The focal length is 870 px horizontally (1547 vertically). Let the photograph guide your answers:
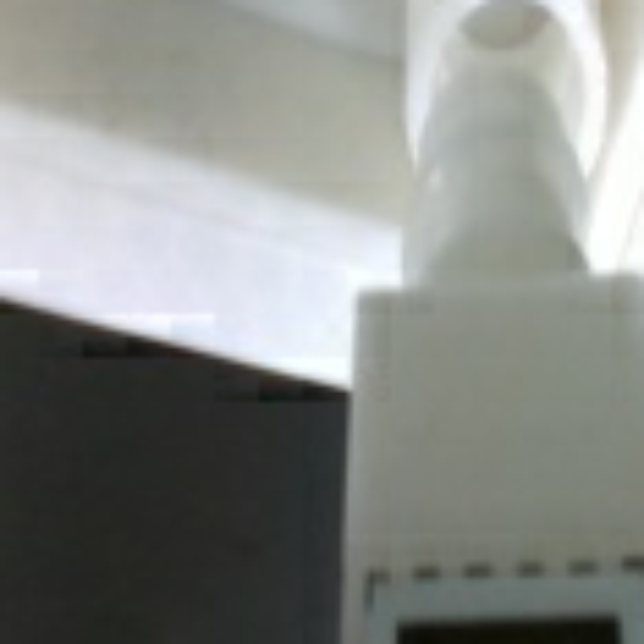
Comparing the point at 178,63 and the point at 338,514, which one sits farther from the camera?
the point at 338,514

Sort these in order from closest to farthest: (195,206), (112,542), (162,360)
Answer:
(195,206) → (162,360) → (112,542)

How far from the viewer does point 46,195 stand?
6.14 inches

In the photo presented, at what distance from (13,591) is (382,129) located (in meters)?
0.155

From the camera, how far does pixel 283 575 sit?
0.819 ft

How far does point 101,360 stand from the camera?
8.59 inches

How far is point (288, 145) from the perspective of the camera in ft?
0.508

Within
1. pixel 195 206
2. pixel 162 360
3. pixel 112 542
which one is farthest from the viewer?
pixel 112 542

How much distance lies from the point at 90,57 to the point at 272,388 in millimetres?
76

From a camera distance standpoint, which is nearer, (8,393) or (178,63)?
(178,63)

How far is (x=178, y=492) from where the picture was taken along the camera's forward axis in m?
0.238

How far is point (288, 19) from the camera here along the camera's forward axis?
6.55 inches

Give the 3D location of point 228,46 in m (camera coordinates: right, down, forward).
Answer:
(-0.017, -0.028, 0.162)

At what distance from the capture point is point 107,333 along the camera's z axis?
0.214m

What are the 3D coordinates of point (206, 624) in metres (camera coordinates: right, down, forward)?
(-0.033, 0.050, 0.264)

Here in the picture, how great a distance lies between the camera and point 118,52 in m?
0.157

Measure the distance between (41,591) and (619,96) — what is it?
0.188 meters

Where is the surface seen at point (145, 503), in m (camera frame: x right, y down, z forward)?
(-0.046, 0.027, 0.241)

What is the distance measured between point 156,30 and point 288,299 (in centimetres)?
3.6

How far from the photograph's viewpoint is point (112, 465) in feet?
0.770

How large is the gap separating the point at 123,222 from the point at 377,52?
0.050 m
